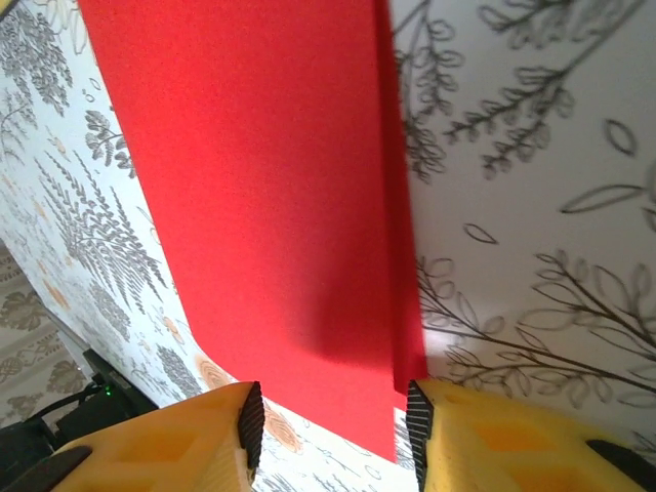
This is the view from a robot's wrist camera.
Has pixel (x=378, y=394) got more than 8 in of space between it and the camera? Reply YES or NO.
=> NO
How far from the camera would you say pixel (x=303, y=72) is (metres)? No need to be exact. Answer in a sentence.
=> In camera coordinates, pixel (x=303, y=72) has a depth of 0.07 m.
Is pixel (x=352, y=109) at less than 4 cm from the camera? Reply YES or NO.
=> NO
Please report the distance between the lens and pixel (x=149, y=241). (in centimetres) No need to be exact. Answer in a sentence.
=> From the viewpoint of this photo, pixel (x=149, y=241) is 17 cm away.
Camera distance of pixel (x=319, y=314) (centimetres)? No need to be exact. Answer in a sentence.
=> From where the picture was taken, pixel (x=319, y=314) is about 10 cm away.
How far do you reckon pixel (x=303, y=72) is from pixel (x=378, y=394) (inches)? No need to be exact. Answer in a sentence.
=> The estimated distance from pixel (x=378, y=394) to pixel (x=303, y=72) is 3 in.
